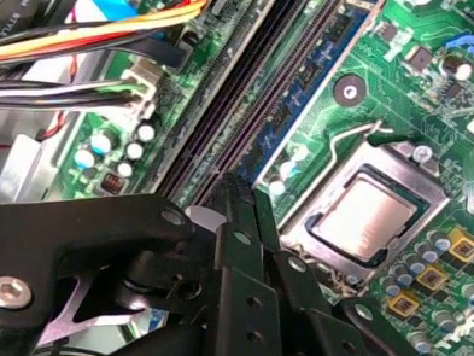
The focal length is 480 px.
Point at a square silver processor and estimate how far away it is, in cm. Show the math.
Location: (369, 216)
Endpoints: (339, 249), (391, 191)
Size in pixels = sqrt((391 - 339)**2 + (249 - 191)**2) = 78 px
Actual size ~ 3.3 cm
Distance from the camera = focal length * actual size / size in pixels = 480 * 3.3 / 78 = 20.3 cm
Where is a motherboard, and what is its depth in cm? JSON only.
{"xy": [386, 89], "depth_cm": 17.5}
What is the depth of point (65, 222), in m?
0.096
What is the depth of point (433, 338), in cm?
23.6
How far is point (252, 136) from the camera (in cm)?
18.4
